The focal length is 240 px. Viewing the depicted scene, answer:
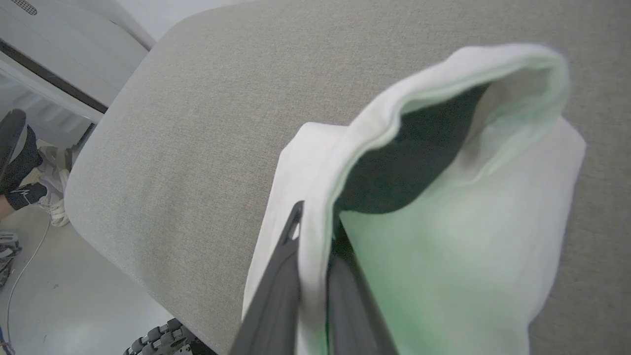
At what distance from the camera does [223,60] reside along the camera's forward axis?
35.4 cm

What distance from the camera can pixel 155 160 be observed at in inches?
12.55

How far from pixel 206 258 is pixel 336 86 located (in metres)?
0.206

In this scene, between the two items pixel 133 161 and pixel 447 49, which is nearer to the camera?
pixel 447 49

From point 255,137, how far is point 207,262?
0.433ft

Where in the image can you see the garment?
(444, 246)

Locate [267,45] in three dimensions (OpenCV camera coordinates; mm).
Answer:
(-65, -200, 320)

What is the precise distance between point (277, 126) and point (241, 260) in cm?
13.3

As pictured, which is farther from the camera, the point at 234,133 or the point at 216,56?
the point at 216,56

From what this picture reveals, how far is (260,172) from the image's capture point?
234 millimetres

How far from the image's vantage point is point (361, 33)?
0.830ft

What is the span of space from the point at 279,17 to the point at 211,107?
167mm

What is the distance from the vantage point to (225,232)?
0.752 ft

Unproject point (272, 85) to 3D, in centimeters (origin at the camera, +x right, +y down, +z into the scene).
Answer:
(-5.0, -12.7, 27.6)

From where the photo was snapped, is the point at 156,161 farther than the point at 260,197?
Yes

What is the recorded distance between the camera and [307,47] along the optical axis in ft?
0.925

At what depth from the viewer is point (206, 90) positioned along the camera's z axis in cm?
33.4

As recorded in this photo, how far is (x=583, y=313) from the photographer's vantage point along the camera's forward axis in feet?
0.403
